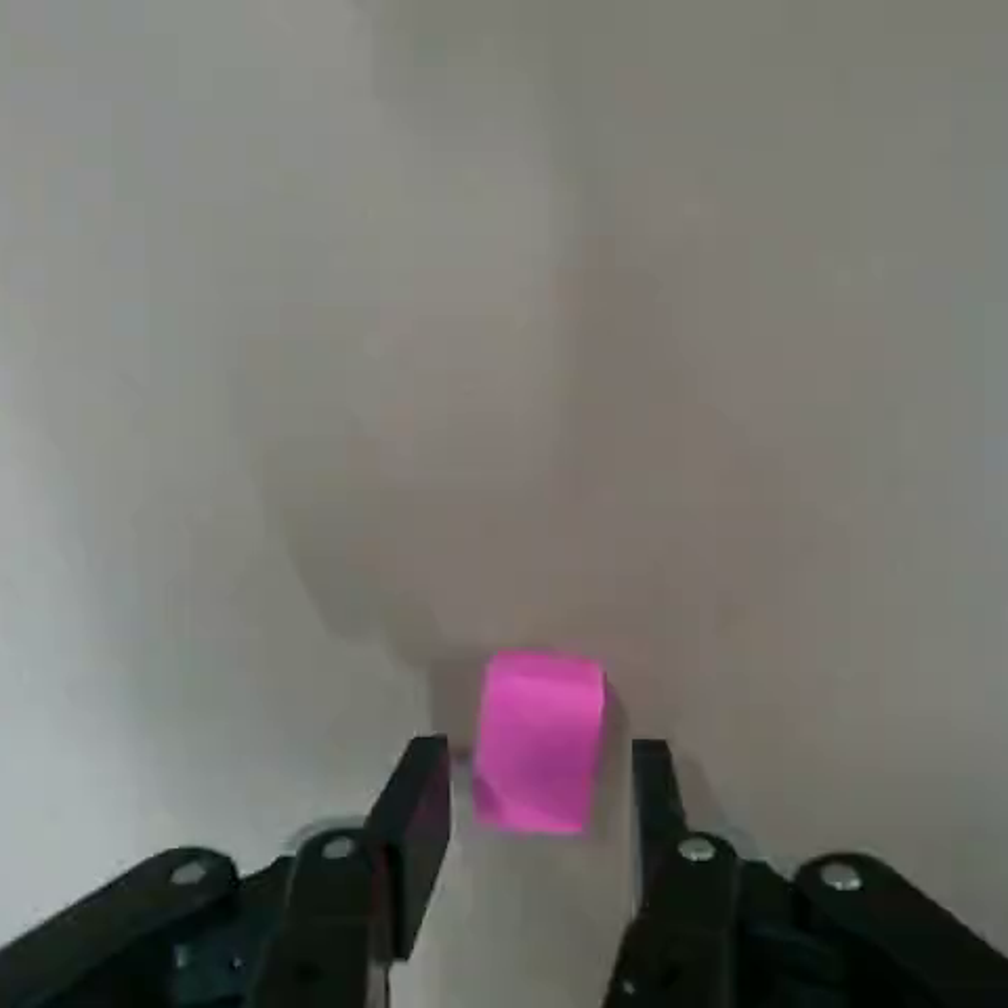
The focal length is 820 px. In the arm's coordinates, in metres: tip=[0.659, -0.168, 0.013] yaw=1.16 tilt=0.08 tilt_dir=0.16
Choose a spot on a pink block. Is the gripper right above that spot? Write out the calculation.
Pink block: at (542, 708)
Going straight down, the gripper lands at: (542, 773)
Error right in the image ≈ 0.000 m
Error up in the image ≈ 0.014 m
Image right, in the arm's axes = (cos(yaw), sin(yaw)) = (cos(1.16), sin(1.16)) = (0.399, 0.917)
Image up, in the arm's axes = (-sin(yaw), cos(yaw)) = (-0.917, 0.399)
Move = error right × image right + error up × image up = 0.000 × (0.399, 0.917) + 0.014 × (-0.917, 0.399) = (-0.013, 0.006) m
New position = tip + move = (0.659, -0.168) + (-0.013, 0.006) = (0.646, -0.162) m
Length of the move = √((-0.013)² + 0.006²) = 0.014 m
Lined up (within 0.02 m)? 0.014 < 0.02, so yes
